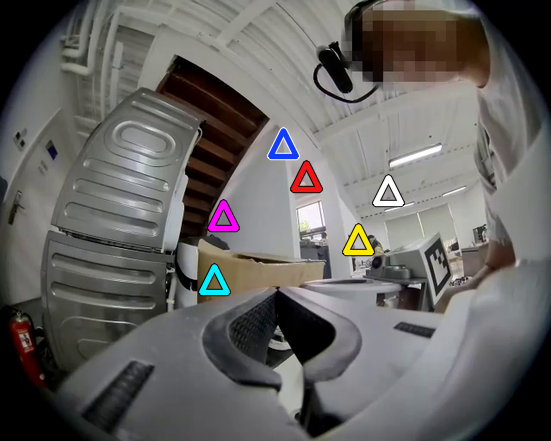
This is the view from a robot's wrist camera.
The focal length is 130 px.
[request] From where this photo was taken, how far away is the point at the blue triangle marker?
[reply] 1.36m.
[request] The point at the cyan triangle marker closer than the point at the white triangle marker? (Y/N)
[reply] Y.
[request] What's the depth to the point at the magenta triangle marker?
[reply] 1.87m.
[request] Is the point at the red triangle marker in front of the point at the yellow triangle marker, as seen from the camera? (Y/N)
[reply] Y.
